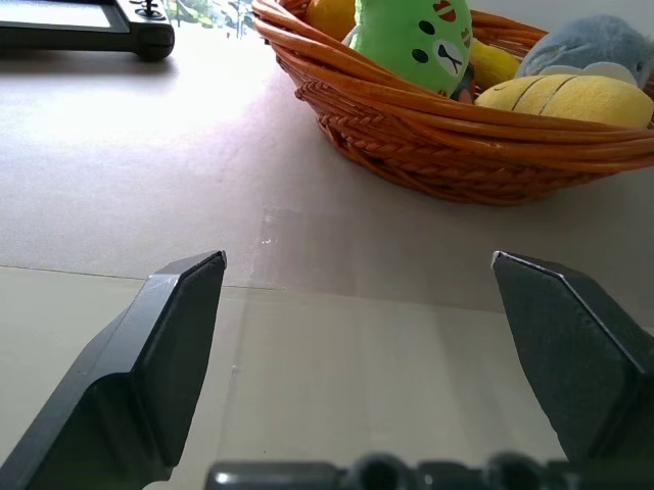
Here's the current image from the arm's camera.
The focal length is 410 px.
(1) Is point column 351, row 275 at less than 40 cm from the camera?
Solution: Yes.
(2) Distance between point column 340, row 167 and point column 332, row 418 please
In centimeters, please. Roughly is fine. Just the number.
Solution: 16
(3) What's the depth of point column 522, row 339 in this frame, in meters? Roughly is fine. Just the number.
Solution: 0.09
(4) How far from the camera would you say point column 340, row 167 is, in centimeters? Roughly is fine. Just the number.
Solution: 25
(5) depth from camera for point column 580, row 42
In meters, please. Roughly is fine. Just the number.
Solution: 0.24
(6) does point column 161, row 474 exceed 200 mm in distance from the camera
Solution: No.
